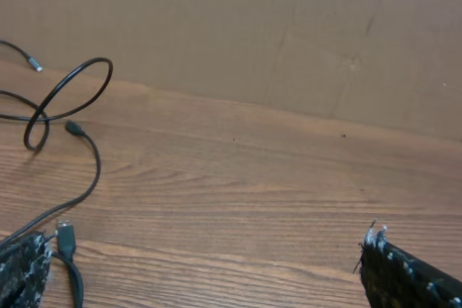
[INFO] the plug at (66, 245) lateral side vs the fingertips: Left
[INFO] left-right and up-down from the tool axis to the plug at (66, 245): Left 12.3 centimeters and down 13.2 centimeters
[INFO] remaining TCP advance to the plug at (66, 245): 13.6 centimeters
